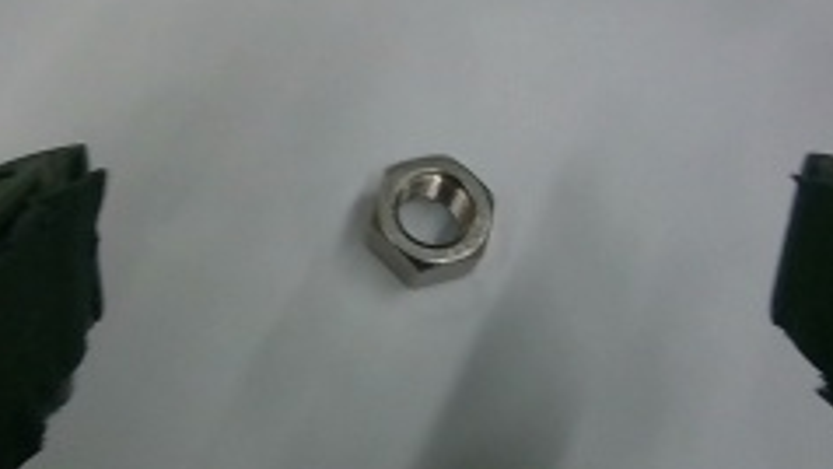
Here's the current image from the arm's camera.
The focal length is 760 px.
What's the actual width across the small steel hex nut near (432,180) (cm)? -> 2.2 cm.
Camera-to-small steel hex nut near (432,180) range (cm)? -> 14.6 cm.
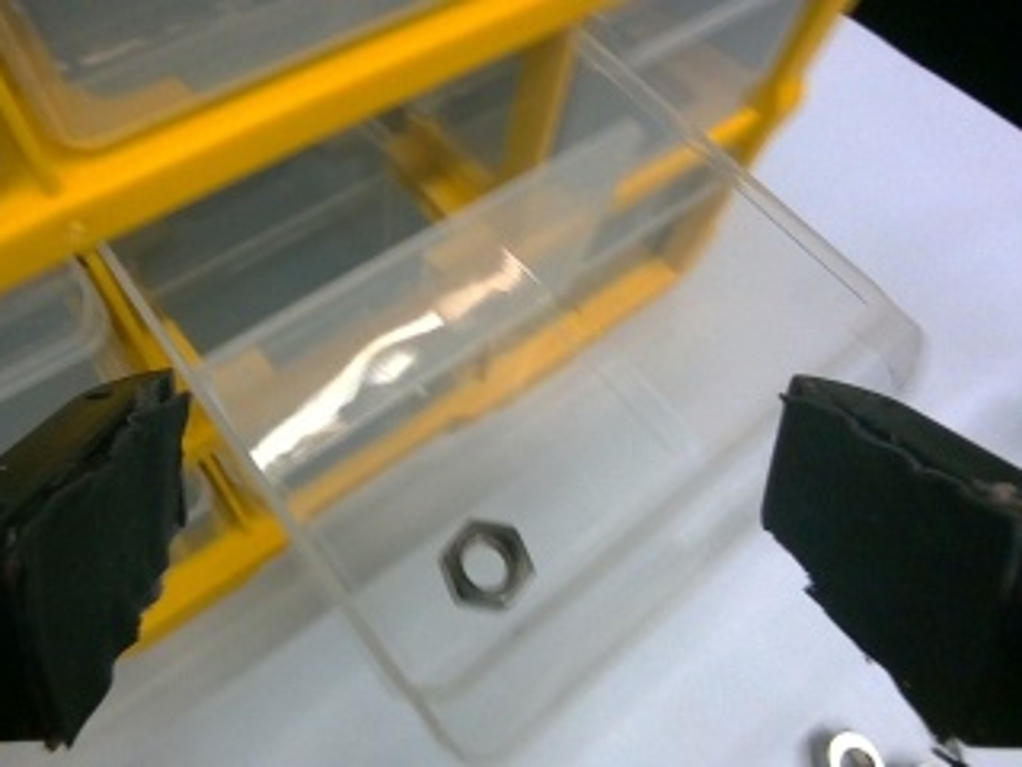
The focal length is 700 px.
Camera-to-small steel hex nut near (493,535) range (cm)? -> 17.7 cm.
